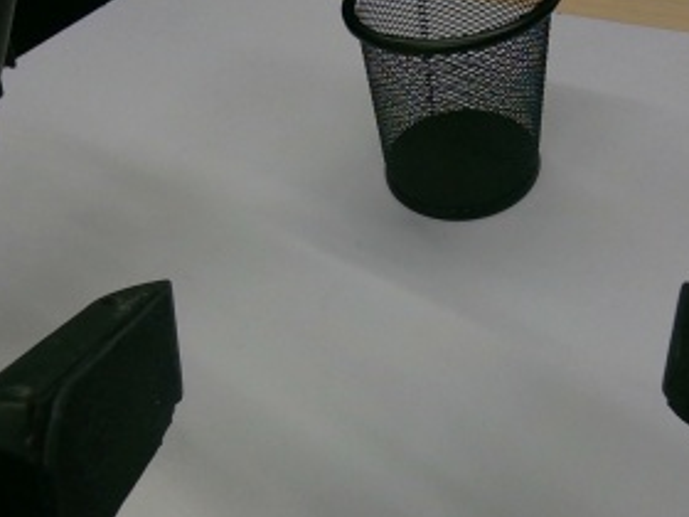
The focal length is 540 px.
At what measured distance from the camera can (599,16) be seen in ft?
1.274

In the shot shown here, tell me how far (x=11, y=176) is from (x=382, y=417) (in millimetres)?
314

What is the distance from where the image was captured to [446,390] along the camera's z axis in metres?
0.214

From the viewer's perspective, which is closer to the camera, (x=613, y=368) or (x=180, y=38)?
(x=613, y=368)

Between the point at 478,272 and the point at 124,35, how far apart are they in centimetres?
39.5

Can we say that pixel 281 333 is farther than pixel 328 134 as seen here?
No

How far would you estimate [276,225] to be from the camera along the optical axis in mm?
293

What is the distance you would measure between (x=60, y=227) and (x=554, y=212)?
0.283 metres

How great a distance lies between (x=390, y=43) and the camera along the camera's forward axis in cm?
20.2

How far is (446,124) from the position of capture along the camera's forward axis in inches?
8.83

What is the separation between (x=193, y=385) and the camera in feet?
0.789

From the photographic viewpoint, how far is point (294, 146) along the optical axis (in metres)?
0.333

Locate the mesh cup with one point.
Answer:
[456, 84]

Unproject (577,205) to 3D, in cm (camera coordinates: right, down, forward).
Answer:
(11.4, -2.6, 25.7)

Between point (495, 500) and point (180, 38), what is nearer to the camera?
point (495, 500)

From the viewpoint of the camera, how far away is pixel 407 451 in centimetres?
20.2

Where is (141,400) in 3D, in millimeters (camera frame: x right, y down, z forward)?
(-28, 19, 74)

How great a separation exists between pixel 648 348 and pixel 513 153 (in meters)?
0.102
